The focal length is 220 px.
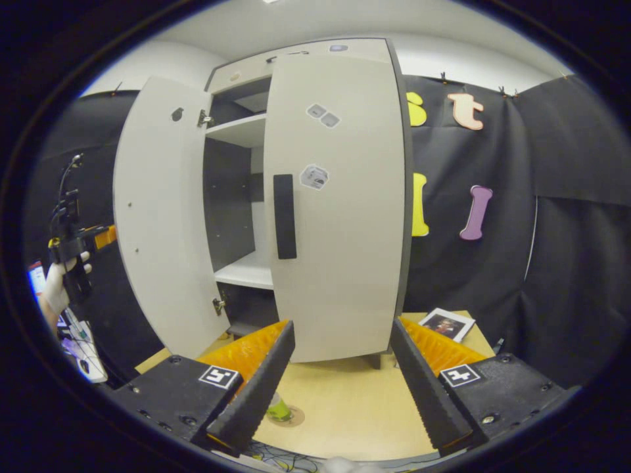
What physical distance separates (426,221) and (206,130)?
91.8cm

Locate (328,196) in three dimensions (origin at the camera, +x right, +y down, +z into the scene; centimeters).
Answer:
(2.0, -7.5, 34.3)

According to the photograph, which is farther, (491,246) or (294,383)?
(491,246)

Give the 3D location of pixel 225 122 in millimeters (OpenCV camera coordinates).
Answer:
(-292, -403, 524)

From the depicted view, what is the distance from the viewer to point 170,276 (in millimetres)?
396

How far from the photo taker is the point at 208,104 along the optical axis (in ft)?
1.38

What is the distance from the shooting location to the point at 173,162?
381mm

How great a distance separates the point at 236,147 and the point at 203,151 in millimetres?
168

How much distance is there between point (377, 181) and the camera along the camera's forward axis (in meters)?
0.34

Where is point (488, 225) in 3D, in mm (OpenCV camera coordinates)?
(788, -67, 727)

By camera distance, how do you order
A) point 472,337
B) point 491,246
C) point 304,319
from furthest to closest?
point 491,246 → point 472,337 → point 304,319

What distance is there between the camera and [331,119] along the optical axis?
31.0cm

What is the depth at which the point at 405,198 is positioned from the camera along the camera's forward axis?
0.35 m

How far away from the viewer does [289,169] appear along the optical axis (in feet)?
1.07

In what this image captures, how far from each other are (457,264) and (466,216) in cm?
26.6

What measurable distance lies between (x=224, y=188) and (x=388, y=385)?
2.689ft

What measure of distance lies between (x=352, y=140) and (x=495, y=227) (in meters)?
0.87

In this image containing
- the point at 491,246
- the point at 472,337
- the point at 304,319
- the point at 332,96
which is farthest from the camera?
the point at 491,246

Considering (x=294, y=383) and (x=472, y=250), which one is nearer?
(x=294, y=383)

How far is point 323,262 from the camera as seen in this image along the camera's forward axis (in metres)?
0.37

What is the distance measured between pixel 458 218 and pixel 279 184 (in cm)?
82.8

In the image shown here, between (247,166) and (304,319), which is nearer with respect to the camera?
(304,319)

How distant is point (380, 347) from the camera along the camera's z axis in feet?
1.40
